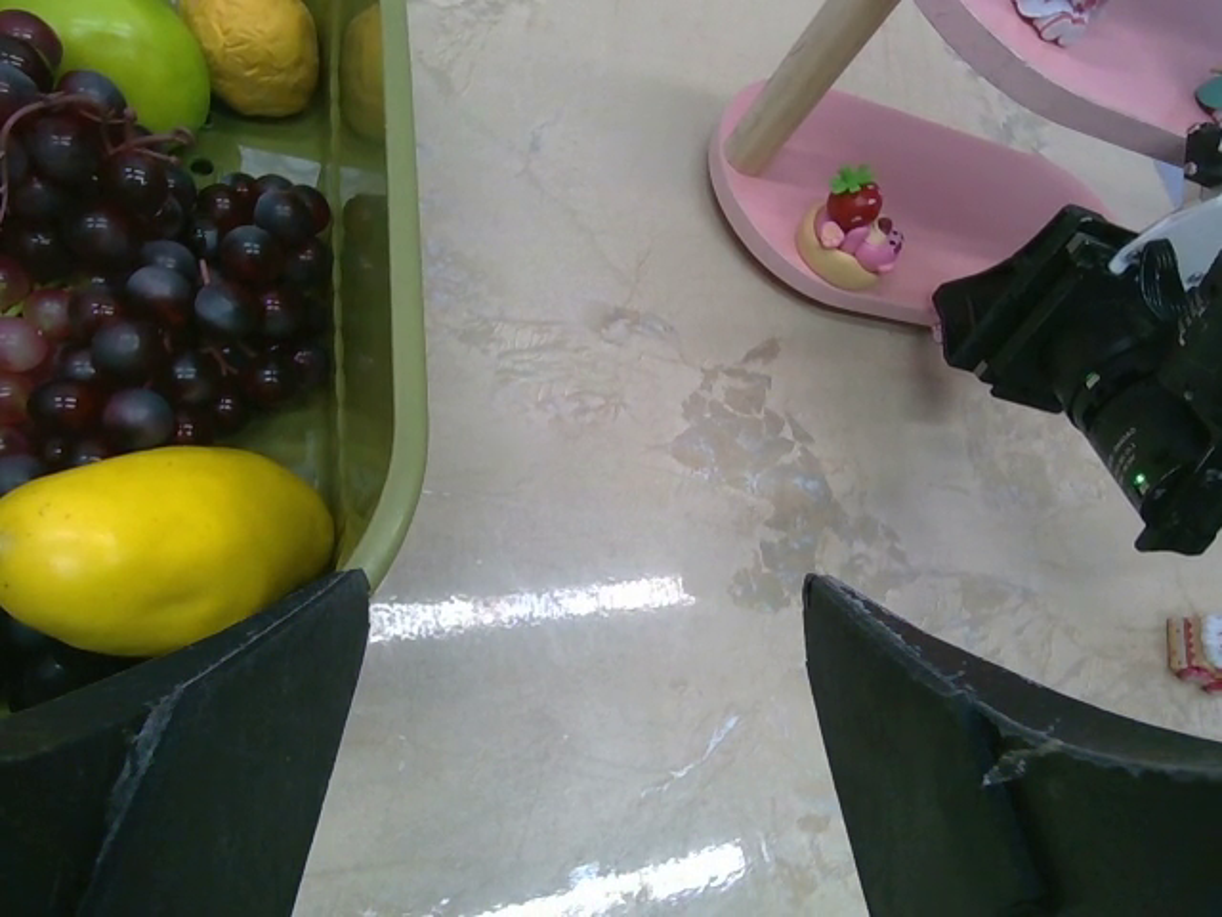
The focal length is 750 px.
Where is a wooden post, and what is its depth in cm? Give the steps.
Pixel: (770, 123)
Edge pixels: (785, 58), (825, 91)
Size in pixels = √((825 − 785)² + (91 − 58)²) = 52 px
Actual size ≈ 2.8 cm
Distance = focal length × actual size ÷ size in pixels = 750 × 2.8 ÷ 52 = 40.4 cm
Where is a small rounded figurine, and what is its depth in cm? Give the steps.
Pixel: (850, 243)
Edge pixels: (827, 197), (872, 284)
Size in pixels = √((872 − 827)² + (284 − 197)²) = 98 px
Actual size ≈ 6.0 cm
Distance = focal length × actual size ÷ size in pixels = 750 × 6.0 ÷ 98 = 45.9 cm
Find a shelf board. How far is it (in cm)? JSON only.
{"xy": [1121, 86], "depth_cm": 33.9}
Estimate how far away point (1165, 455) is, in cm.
30.8
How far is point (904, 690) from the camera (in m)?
0.095
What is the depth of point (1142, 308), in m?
0.349
